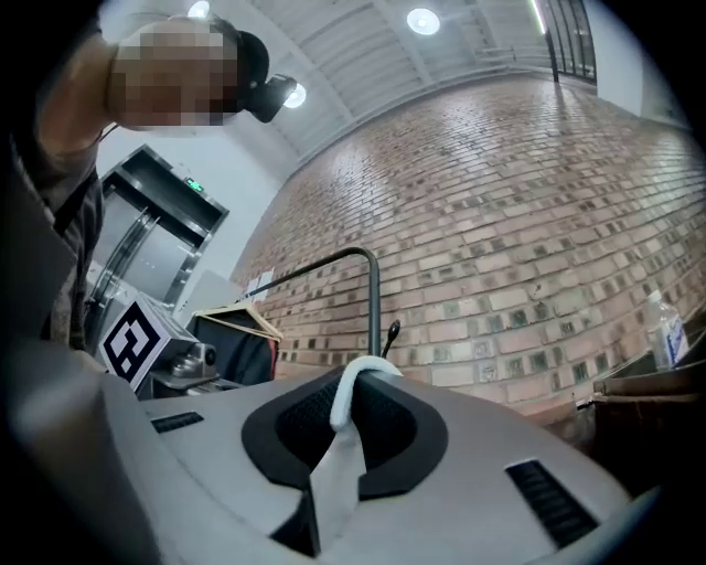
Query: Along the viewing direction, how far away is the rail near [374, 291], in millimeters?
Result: 373mm
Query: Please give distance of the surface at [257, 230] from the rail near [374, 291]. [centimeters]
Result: 286.6cm
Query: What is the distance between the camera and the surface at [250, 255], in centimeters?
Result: 197.8cm
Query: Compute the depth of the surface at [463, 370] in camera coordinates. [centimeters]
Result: 36.5cm
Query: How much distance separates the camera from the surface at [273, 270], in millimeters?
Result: 1287mm
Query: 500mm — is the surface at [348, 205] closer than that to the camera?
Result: no
